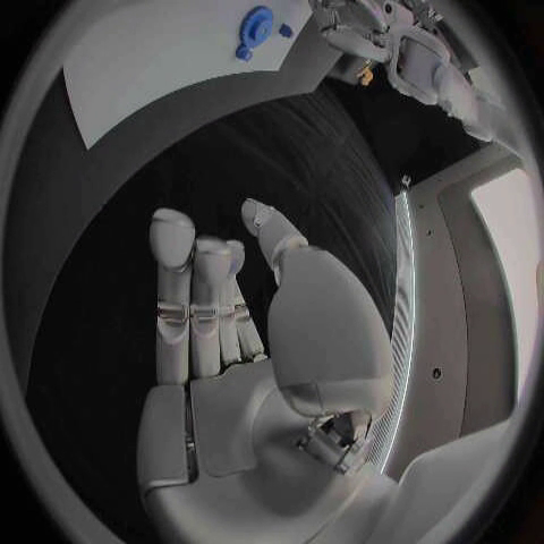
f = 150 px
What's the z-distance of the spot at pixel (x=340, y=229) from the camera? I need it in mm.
887mm

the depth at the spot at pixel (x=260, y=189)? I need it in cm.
67.1cm

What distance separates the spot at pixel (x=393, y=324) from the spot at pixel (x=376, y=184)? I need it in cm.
132.8cm

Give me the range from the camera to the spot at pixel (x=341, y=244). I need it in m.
0.861m

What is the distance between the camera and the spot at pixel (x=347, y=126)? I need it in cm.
148.0cm

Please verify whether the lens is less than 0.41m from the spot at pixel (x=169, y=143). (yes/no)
yes

